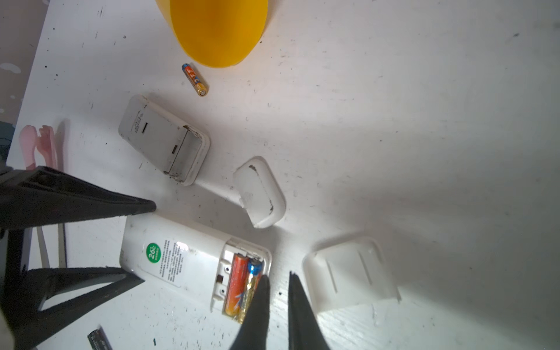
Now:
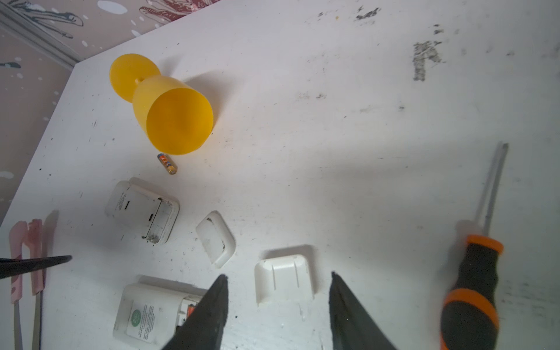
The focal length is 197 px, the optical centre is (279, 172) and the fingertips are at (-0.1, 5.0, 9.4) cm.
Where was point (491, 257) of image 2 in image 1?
out of view
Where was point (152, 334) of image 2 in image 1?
[181, 278]
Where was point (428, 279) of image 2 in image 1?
out of view
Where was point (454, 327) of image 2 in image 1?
out of view
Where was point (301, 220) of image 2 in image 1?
[394, 197]
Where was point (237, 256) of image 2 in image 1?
[287, 223]
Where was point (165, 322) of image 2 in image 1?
[201, 267]
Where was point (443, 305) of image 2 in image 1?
out of view
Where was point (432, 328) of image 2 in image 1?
out of view
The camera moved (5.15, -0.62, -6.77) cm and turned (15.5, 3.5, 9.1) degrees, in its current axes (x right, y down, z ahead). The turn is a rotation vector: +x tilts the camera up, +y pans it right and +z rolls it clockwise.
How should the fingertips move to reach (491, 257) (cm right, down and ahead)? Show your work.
Match in image 1: out of view, so can't triangulate
Depth ≈ 13.0 cm
Right of the camera ≈ 14.1 cm
Down from the camera ≈ 5.3 cm
From the fingertips = (right, down, depth) − fingertips = (14.1, 5.3, 13.0) − (-0.1, 5.0, 9.4) = (14.2, 0.3, 3.6) cm
If I closed now, would that point be between the fingertips? no
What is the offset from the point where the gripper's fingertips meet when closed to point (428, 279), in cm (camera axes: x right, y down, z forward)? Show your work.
Match in image 1: out of view, so can't triangulate
Depth ≈ 14.9 cm
Right of the camera ≈ 11.3 cm
Down from the camera ≈ 7.7 cm
From the fingertips = (right, down, depth) − fingertips = (11.3, 7.7, 14.9) − (-0.1, 5.0, 9.4) = (11.4, 2.7, 5.5) cm
If I closed now, would that point be between the fingertips? no
